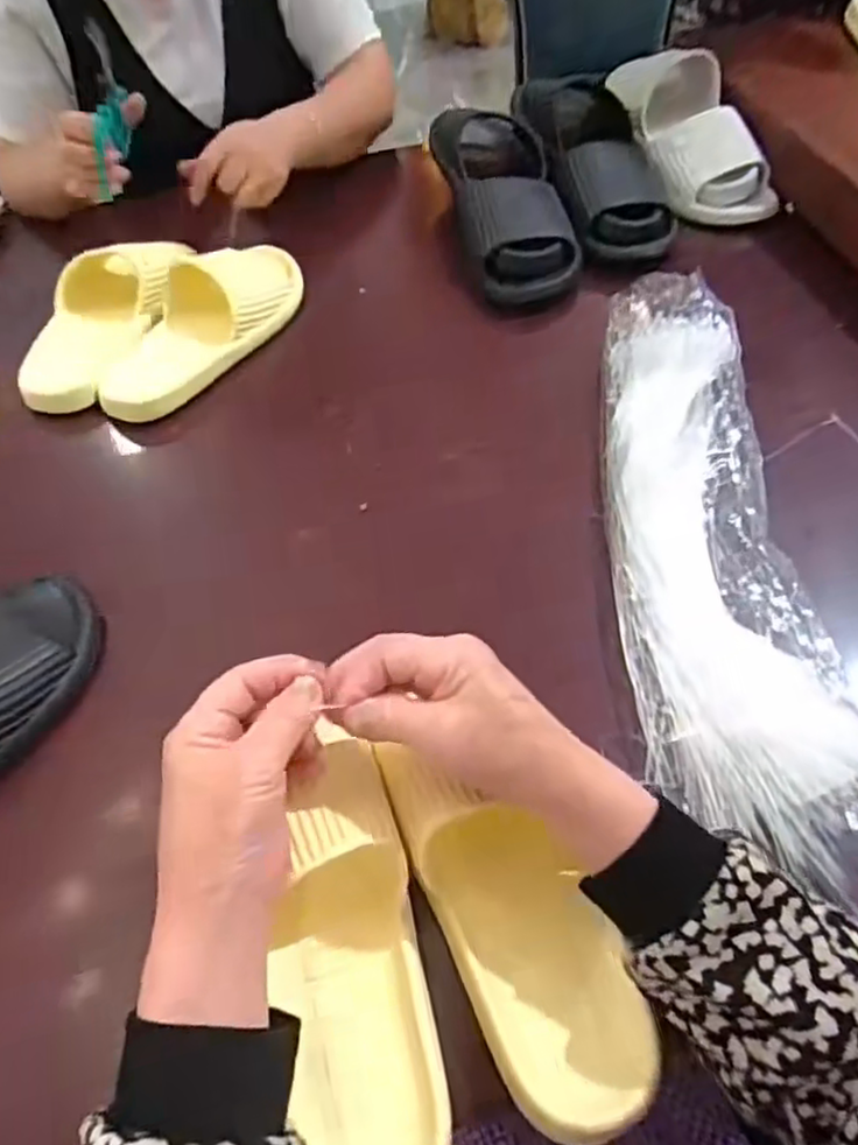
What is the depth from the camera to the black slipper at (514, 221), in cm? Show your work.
Edges: (470, 107), (540, 306)
Physical size across the view ≈ 22.0 cm
Apparent size = √((540 - 470)² + (306 - 107)²) = 211 px
Focal length ≈ 780 px
Depth = focal length · physical size / apparent size = 780 · 22.0 / 211 = 81.3 cm
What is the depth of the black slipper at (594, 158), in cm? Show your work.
Edges: (552, 79), (647, 262)
Physical size across the view ≈ 21.6 cm
Apparent size = √((647 - 552)² + (262 - 79)²) = 206 px
Depth = focal length · physical size / apparent size = 780 · 21.6 / 206 = 81.8 cm
